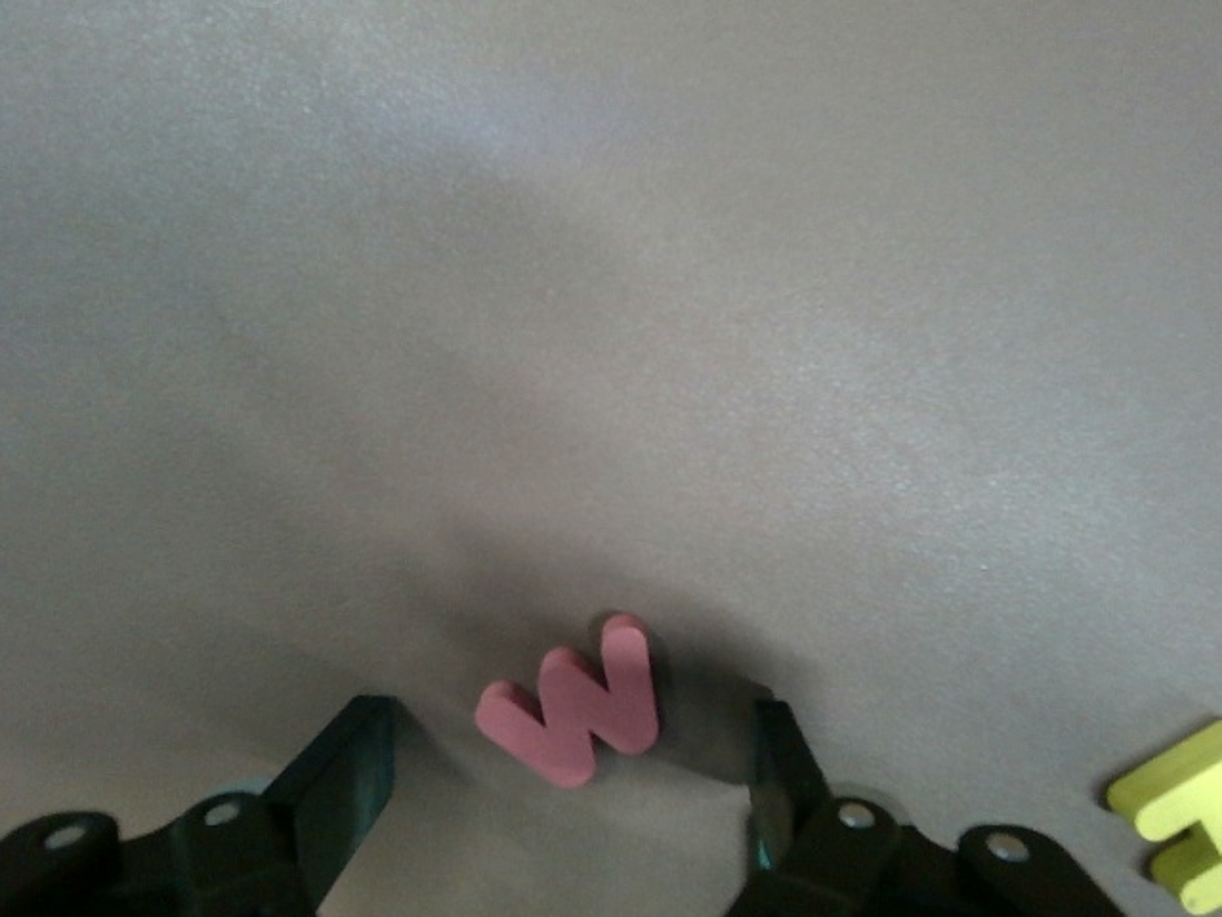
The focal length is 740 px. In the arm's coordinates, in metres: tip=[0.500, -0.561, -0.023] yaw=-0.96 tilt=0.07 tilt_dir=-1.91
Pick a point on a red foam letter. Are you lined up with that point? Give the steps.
Red foam letter: at (575, 709)
Going straight down, the gripper lands at: (570, 746)
Offset right in the image ~ 0.002 m
Offset up in the image ~ 0.019 m
Image right, in the arm's axes = (cos(yaw), sin(yaw)) = (cos(-0.96), sin(-0.96)) = (0.574, -0.819)
Image up, in the arm's axes = (-sin(yaw), cos(yaw)) = (0.819, 0.574)
Move = offset right * image right + offset up * image up = 0.002 * (0.574, -0.819) + 0.019 * (0.819, 0.574) = (0.017, 0.009) m
Target = tip + move = (0.500, -0.561) + (0.017, 0.009) = (0.517, -0.552) m
Length of the move = sqrt(0.017**2 + 0.009**2) = 0.019 m
Lined up (within 0.02 m)? 0.019 < 0.02, so yes
